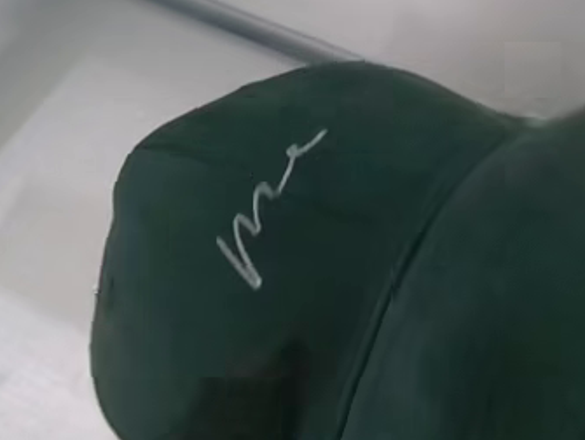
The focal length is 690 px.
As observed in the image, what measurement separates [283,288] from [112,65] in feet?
2.546

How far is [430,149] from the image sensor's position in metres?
0.159

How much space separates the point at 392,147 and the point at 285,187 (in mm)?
28

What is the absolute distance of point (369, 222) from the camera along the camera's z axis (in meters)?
0.154

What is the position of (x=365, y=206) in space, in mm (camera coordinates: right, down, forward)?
(17, -3, 157)

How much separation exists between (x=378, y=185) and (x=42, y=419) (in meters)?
0.609

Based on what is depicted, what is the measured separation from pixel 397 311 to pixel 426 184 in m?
0.035

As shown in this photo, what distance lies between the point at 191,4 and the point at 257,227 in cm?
79.1

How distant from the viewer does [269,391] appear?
85 mm

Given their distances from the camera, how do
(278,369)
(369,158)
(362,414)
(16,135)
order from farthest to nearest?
(16,135) > (369,158) > (362,414) > (278,369)

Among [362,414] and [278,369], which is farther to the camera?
[362,414]

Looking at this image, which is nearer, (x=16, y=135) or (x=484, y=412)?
(x=484, y=412)

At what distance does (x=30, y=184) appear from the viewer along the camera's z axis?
0.816 meters

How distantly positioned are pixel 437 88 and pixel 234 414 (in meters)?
0.129

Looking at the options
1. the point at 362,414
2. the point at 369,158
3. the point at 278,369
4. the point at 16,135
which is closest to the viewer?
the point at 278,369

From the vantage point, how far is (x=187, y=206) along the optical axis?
0.619ft

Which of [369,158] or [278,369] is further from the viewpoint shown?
[369,158]

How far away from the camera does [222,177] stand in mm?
186

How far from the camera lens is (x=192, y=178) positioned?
19.2 centimetres

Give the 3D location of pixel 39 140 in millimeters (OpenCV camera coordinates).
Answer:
(-284, -88, 842)

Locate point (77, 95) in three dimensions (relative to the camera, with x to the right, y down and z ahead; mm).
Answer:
(-247, -143, 865)

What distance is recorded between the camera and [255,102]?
7.96 inches

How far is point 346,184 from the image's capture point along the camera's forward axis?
0.164m
